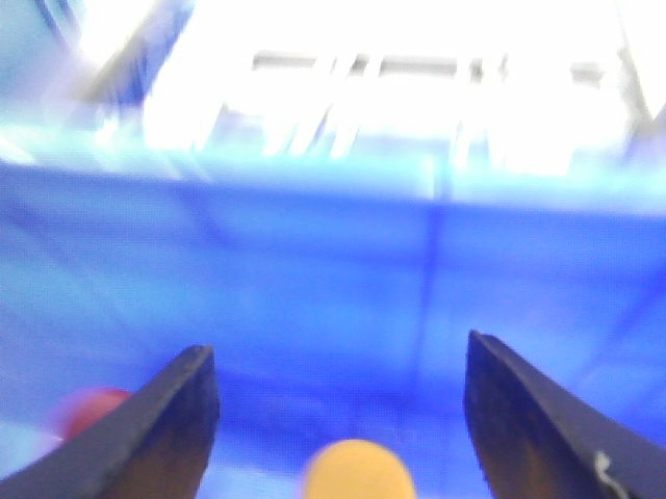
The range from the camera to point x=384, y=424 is 11in.
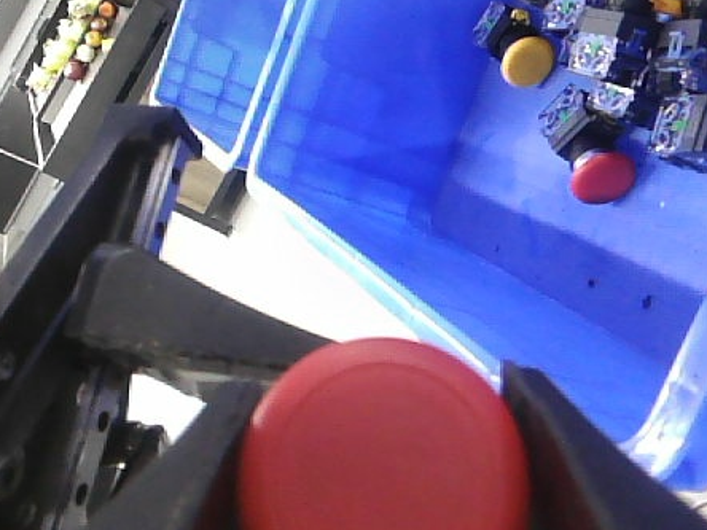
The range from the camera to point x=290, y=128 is 23in.
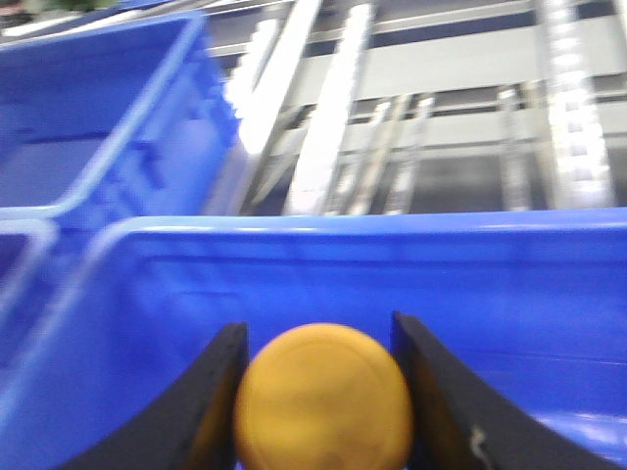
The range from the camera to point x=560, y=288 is 12in.
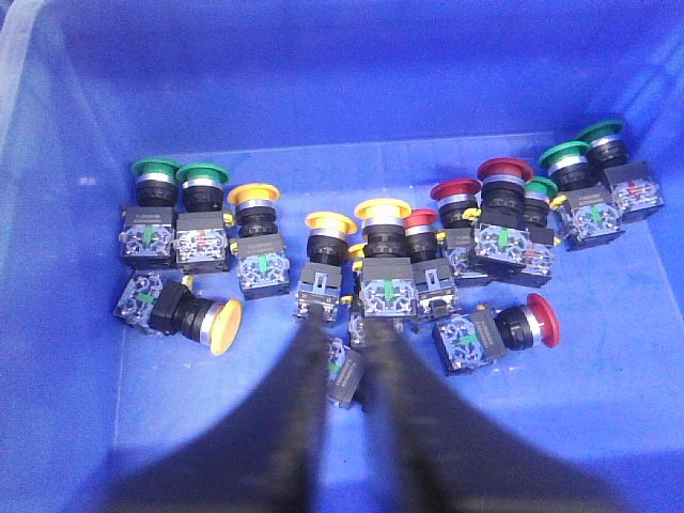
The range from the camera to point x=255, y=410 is 3in.
